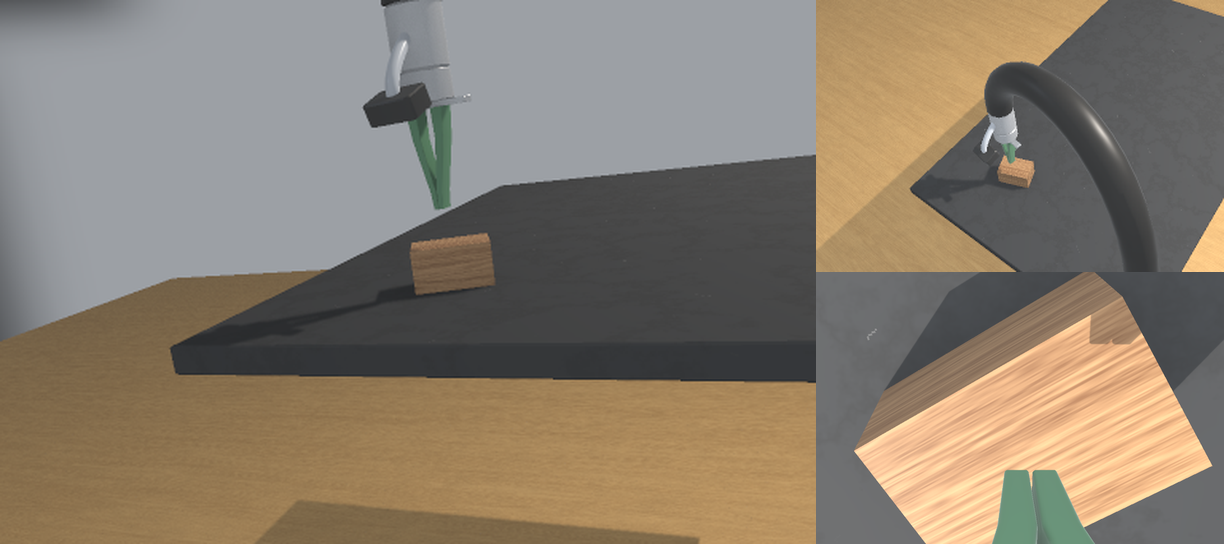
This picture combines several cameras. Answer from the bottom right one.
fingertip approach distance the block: 1.6 inches.
